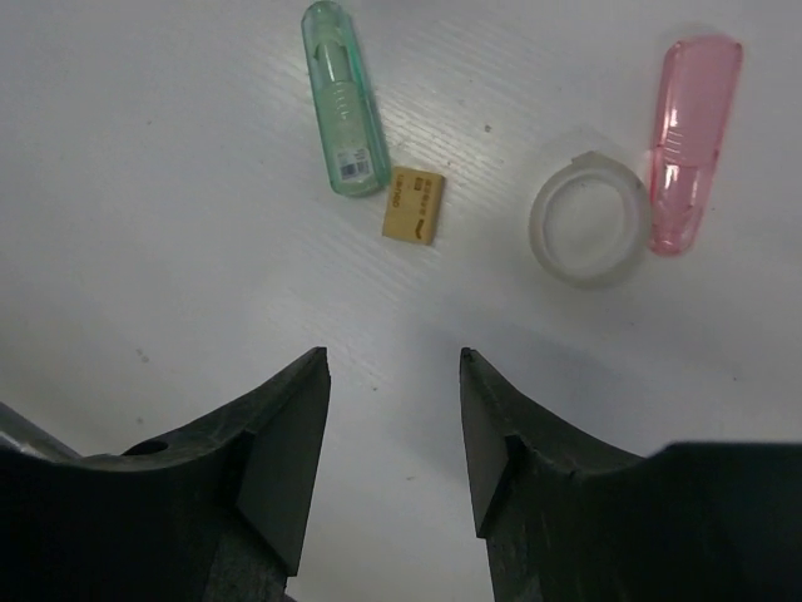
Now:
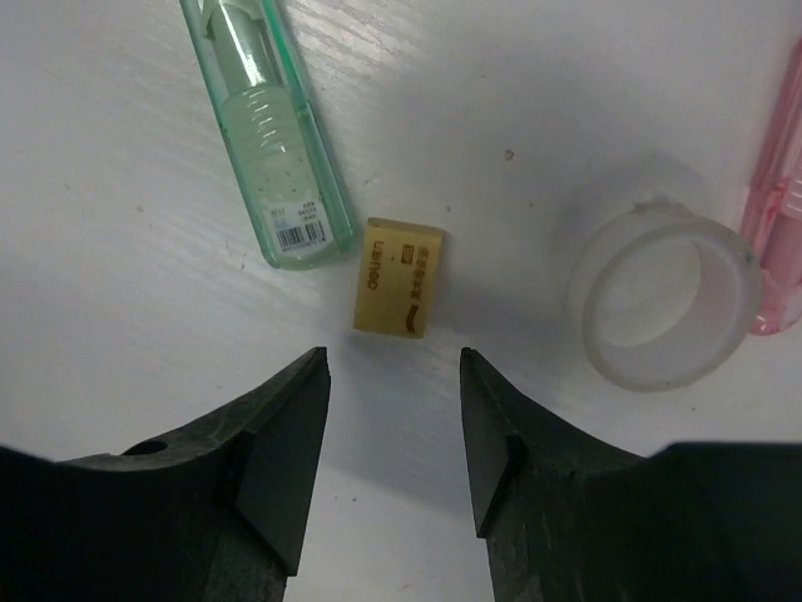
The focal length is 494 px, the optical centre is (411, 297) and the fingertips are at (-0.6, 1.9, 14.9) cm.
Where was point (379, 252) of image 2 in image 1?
[400, 182]
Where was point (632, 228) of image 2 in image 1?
[565, 172]
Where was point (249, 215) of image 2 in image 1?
[325, 157]
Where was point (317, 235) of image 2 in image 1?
[364, 169]
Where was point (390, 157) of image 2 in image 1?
[414, 129]
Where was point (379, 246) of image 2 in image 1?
[401, 178]
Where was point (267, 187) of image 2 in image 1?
[337, 139]
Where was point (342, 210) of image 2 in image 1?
[381, 157]
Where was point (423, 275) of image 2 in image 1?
[428, 198]
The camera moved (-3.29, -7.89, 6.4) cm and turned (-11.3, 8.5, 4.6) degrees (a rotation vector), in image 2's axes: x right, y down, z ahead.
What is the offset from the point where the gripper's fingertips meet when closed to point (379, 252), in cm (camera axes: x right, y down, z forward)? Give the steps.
In image 1: (400, 182)
Lens distortion: small
With the camera's turn undone = (400, 182) rotated by (11.3, -8.5, -4.6) degrees = (308, 74)
Parallax in y = 74 - 252 = -178 px
Pixels from centre = 74 - 297 = -223 px
Depth = (focal length · move down - pixels from centre · move ahead) / parallax = (494 · (-7.89) - (-223) · 6.4) / (-178) = (-3897.66 - (-1427.2)) / (-178) = -2470.46 / (-178) = 13.9 cm
Right of the camera = (x - centre x) · depth / focal length = (379 - 411) · 13.9 / 494 = -0.9 cm
Down from the camera = (y - centre y) · depth / focal length = (252 - 297) · 13.9 / 494 = -1.3 cm
From the fingertips = (right, down, depth) - fingertips = (-0.9, -1.3, 13.9) - (-0.6, 1.9, 14.9) = (-0.3, -3.2, -1.0) cm
Between the fingers? no
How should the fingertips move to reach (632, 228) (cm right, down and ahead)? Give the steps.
In image 1: (565, 172)
Lens distortion: small
With the camera's turn undone = (565, 172) rotated by (11.3, -8.5, -4.6) degrees = (481, 58)
Parallax in y = 58 - 228 = -170 px
Pixels from centre = 58 - 297 = -239 px
Depth = (focal length · move down - pixels from centre · move ahead) / parallax = (494 · (-7.89) - (-239) · 6.4) / (-170) = (-3897.66 - (-1529.6)) / (-170) = -2368.06 / (-170) = 13.9 cm
Right of the camera = (x - centre x) · depth / focal length = (632 - 411) · 13.9 / 494 = 6.2 cm
Down from the camera = (y - centre y) · depth / focal length = (228 - 297) · 13.9 / 494 = -1.9 cm
From the fingertips = (right, down, depth) - fingertips = (6.2, -1.9, 13.9) - (-0.6, 1.9, 14.9) = (6.8, -3.8, -1.0) cm
Between the fingers? no
